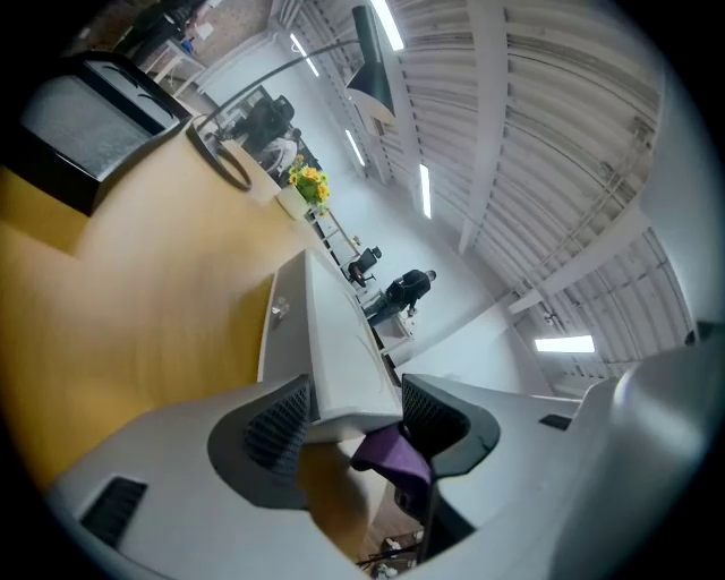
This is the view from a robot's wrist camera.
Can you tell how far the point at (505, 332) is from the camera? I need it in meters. 2.789 meters
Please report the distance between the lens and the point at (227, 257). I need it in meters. 0.187 meters
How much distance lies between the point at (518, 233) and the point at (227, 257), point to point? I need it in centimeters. 329.0 centimeters
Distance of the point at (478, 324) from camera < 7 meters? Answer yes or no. Yes
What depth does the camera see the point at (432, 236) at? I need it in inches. 153.6 inches
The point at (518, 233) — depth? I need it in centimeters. 203.8 centimeters
